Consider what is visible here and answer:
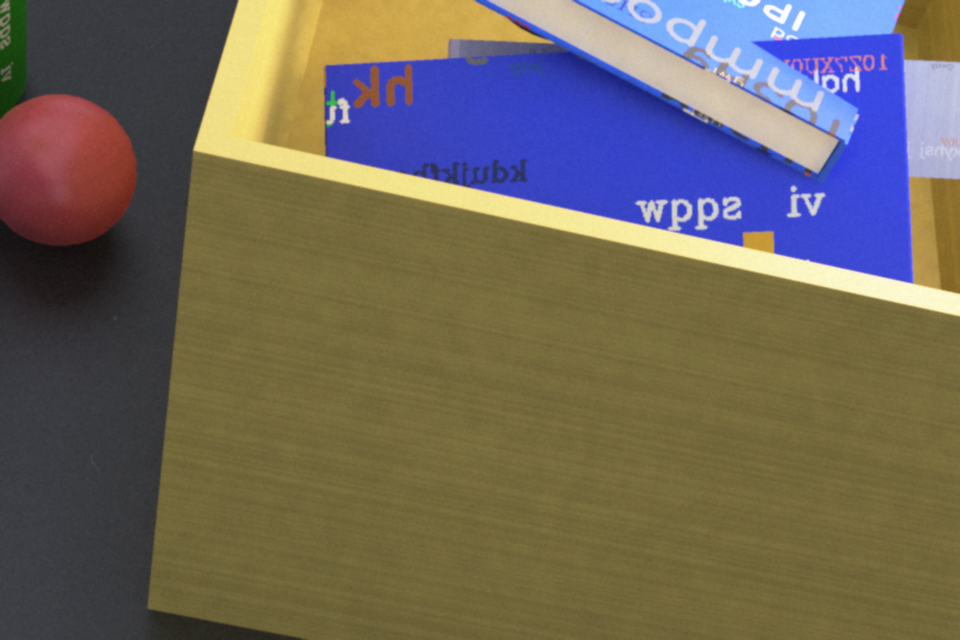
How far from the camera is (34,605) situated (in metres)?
0.562

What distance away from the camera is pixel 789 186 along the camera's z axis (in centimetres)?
51.3

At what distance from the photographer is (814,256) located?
51.1cm

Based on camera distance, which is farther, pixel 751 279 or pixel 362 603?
pixel 362 603

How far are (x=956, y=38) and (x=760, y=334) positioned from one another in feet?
1.322

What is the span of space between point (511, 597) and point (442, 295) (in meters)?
0.144

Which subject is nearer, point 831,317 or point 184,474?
point 831,317

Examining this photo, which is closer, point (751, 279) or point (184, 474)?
point (751, 279)

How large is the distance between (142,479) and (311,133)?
7.27 inches

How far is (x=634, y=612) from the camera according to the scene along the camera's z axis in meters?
0.539

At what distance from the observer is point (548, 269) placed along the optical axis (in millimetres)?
421

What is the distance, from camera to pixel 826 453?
0.466 metres

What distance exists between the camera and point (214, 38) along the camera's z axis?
2.448ft

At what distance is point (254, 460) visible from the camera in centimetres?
49.7

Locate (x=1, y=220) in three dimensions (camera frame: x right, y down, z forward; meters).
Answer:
(-0.185, -0.038, 0.660)

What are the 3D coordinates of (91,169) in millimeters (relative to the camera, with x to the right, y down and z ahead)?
(-141, -55, 621)

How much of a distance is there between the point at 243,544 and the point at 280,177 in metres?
0.166
